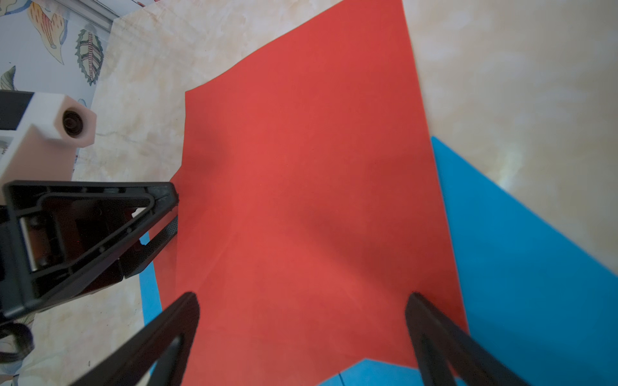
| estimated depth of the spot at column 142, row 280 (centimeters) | 22.4 |
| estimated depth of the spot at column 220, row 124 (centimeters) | 18.8 |
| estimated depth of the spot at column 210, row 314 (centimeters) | 15.6 |
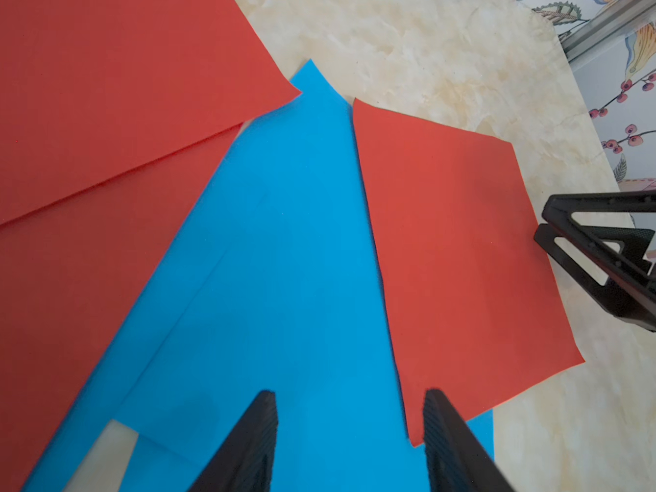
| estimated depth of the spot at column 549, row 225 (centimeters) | 24.2 |
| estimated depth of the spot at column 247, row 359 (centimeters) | 14.5 |
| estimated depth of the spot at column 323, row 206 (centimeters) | 18.2 |
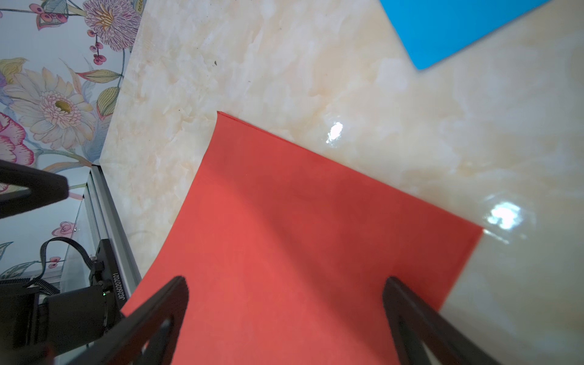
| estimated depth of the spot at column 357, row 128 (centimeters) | 11.5 |
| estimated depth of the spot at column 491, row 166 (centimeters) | 8.1 |
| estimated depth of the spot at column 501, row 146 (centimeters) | 8.0 |
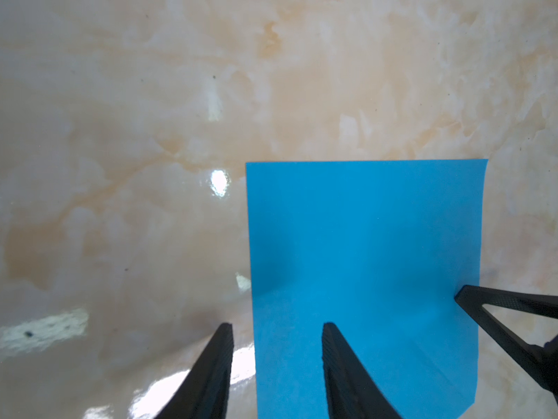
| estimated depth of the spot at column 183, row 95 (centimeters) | 8.9 |
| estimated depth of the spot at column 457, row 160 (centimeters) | 16.5 |
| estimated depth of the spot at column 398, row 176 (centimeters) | 14.1 |
